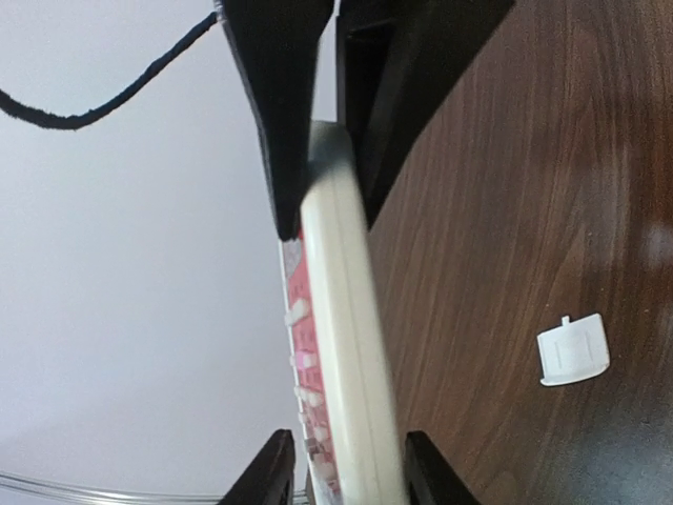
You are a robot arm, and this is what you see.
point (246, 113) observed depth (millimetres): 545
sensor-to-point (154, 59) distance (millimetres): 472
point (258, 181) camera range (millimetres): 574
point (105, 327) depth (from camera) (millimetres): 526
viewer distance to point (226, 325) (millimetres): 600
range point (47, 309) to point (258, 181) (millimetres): 459
